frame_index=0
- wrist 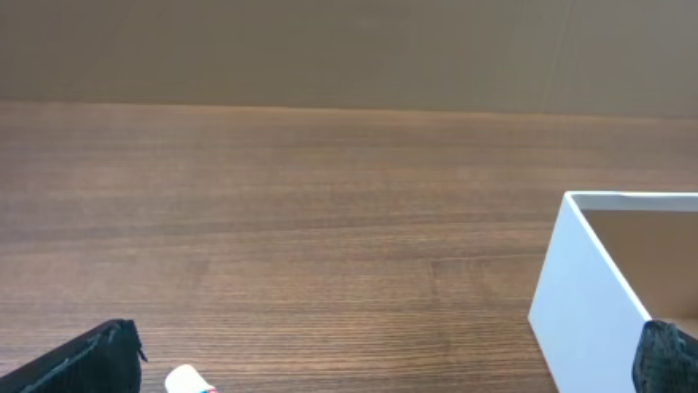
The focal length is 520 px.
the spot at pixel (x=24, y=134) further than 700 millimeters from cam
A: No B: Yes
A

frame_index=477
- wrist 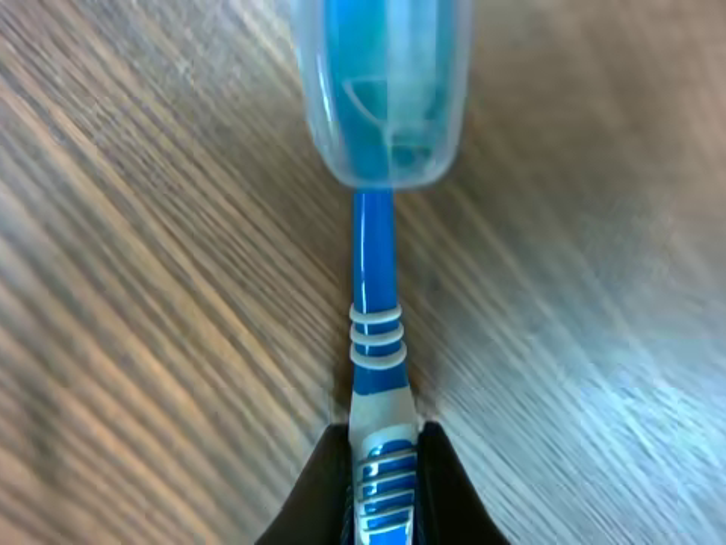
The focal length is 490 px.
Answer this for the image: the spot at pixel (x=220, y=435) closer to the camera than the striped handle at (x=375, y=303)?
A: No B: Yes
A

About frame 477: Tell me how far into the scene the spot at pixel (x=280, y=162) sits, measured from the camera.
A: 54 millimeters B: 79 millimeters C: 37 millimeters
B

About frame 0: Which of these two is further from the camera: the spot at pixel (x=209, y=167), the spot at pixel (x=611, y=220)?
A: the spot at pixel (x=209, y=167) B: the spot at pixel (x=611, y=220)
A

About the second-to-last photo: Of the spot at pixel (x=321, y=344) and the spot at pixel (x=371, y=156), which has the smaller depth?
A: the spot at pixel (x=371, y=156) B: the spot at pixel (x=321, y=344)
B

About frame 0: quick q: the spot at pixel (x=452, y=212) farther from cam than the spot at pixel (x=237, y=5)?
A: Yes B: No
B

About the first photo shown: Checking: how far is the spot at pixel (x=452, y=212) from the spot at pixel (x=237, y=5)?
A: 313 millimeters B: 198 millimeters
A

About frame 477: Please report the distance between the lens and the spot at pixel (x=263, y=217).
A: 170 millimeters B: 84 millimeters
B

